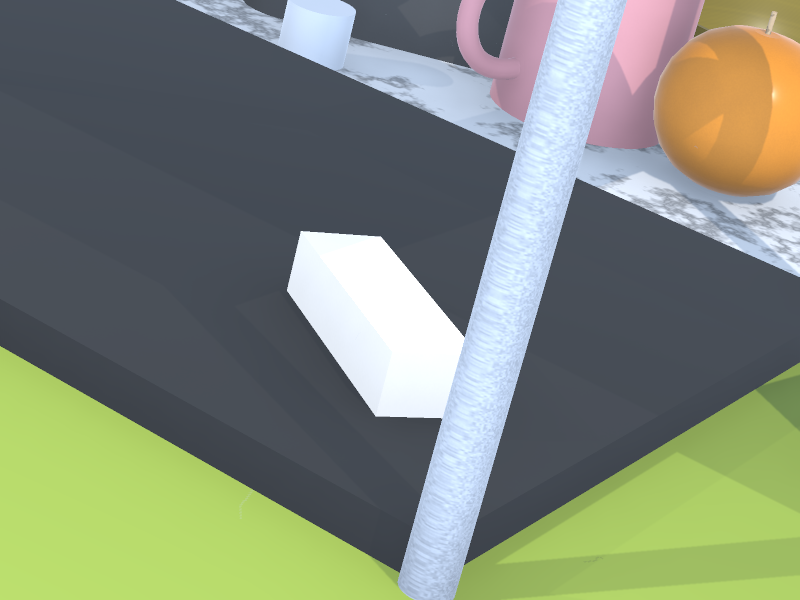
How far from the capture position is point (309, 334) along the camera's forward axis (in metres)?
0.66

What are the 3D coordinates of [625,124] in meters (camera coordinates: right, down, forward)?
(0.103, -0.080, 0.953)

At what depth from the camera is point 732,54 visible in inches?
35.29

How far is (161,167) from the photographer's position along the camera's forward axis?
2.510 ft

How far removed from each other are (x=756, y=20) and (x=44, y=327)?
58.1cm

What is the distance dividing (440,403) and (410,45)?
41.9cm

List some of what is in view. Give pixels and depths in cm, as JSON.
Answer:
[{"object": "cap", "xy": [318, 30], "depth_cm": 94.9}]

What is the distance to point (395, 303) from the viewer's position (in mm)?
646

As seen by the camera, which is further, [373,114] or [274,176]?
[373,114]

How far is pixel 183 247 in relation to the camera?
703 mm

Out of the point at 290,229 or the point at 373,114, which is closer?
the point at 290,229

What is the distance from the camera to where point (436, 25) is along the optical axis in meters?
1.01

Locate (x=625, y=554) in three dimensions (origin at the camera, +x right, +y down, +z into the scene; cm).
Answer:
(6.6, 7.5, 61.1)

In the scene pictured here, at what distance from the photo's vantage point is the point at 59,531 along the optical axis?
1.803ft

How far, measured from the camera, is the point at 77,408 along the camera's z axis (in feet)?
2.01

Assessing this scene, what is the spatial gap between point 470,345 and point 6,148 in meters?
0.27

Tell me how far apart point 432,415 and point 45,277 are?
0.430 feet

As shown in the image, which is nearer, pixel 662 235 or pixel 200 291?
pixel 200 291
